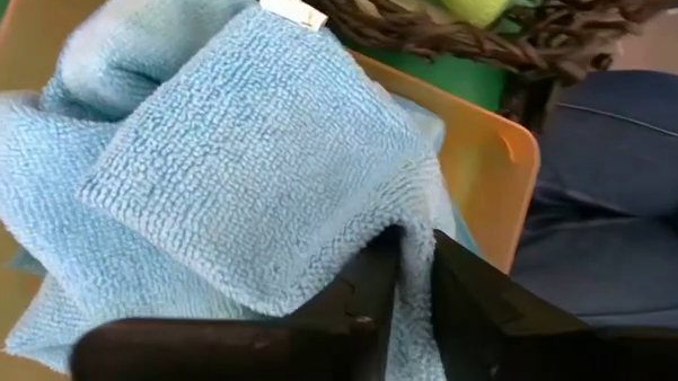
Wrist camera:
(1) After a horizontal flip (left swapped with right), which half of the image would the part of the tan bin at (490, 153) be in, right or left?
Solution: Left.
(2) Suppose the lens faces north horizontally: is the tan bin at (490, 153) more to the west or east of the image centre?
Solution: East.
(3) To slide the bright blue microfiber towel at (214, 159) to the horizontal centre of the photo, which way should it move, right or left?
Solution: Right.
